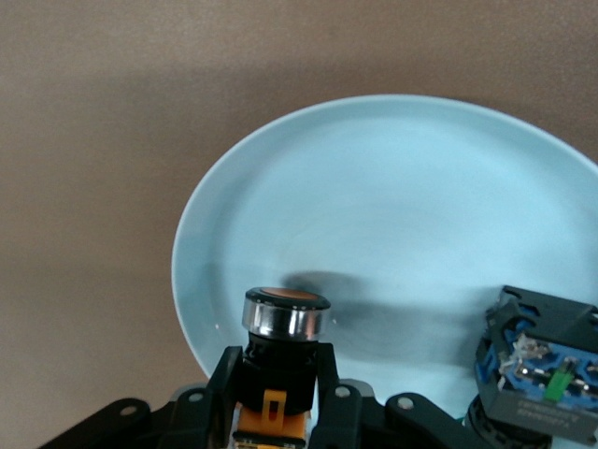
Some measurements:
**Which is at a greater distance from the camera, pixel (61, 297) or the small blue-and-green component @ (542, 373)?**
pixel (61, 297)

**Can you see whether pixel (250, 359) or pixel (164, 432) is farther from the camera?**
pixel (250, 359)

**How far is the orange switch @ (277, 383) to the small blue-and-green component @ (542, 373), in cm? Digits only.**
8.9

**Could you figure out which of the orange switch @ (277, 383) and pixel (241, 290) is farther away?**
pixel (241, 290)

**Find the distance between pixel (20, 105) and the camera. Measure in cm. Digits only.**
17.3

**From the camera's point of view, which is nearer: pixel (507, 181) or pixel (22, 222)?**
pixel (507, 181)

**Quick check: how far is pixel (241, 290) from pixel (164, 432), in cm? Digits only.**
8.2

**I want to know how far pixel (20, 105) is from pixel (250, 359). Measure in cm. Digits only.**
16.3

